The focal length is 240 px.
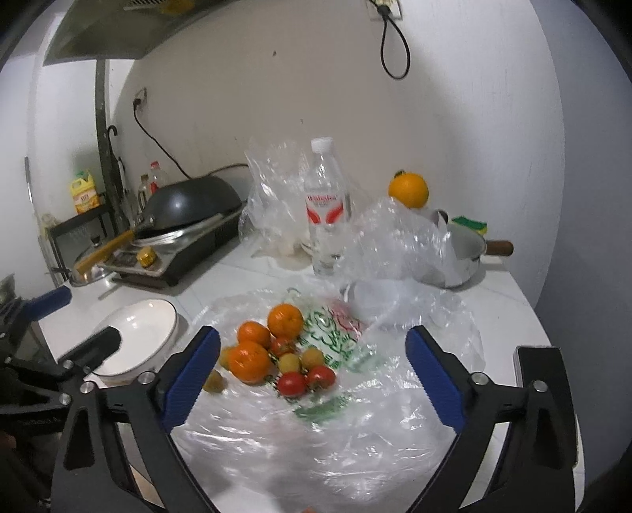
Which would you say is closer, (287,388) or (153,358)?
(287,388)

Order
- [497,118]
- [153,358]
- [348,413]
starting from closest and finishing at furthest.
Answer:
[348,413], [153,358], [497,118]

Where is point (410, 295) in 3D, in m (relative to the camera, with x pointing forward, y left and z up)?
(0.242, -0.104, -0.039)

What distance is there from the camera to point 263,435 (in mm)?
174

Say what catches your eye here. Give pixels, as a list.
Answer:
- flattened clear plastic bag (355, 394)

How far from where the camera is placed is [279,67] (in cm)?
53.3

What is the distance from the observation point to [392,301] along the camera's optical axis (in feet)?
0.830

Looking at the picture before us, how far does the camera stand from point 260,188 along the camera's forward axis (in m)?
0.382

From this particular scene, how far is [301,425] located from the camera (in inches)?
7.14

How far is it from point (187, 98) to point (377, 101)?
65.8 cm

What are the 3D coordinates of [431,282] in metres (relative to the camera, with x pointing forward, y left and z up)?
(0.248, -0.133, -0.027)

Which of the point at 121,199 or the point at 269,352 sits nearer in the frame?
the point at 269,352

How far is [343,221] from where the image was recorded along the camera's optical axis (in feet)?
1.091

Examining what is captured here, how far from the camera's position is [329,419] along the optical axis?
0.596 feet

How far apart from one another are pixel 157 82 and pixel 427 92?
3.255 feet

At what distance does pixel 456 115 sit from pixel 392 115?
0.173m

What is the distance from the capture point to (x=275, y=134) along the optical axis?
2.088 ft

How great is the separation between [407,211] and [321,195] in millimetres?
115
